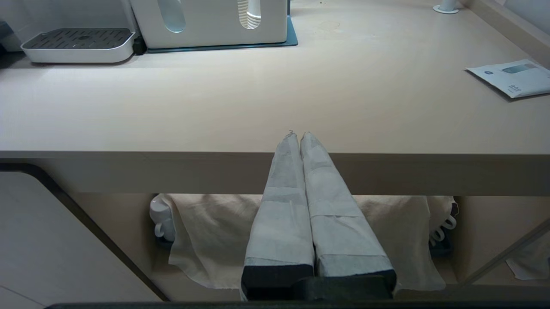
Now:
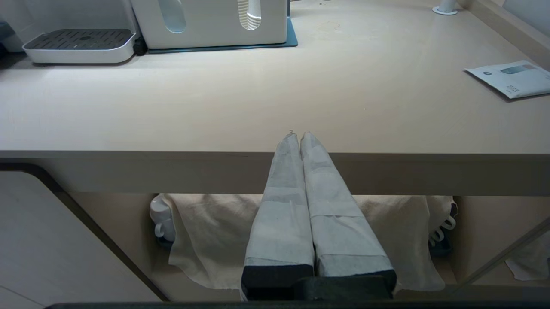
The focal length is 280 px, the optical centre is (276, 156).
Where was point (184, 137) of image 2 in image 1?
[183, 137]
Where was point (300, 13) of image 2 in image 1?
[300, 12]
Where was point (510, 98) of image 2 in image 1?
[512, 97]
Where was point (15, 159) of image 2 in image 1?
[14, 159]
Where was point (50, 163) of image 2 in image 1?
[49, 163]
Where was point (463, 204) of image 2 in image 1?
[464, 204]
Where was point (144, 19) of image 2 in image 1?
[143, 18]
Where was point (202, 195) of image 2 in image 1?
[202, 195]
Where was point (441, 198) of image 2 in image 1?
[442, 198]
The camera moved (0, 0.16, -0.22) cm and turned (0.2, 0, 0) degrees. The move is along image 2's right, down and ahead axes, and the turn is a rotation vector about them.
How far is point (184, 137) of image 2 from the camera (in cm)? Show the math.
Match in image 1: (183, 137)
Lens distortion: small
Corrected for the turn = (183, 137) rotated by (-0.2, 0, 0) degrees = (183, 138)
Parallax in x = 183 - 184 = -1 px, too small to triangulate
Estimated depth ≈ 37.1 cm
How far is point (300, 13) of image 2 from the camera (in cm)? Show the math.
Match in image 1: (300, 12)
Lens distortion: small
Corrected for the turn = (300, 12) rotated by (-0.2, 0, 0) degrees = (300, 13)
Parallax in x = 300 - 300 = 0 px, too small to triangulate
Estimated depth ≈ 67.8 cm
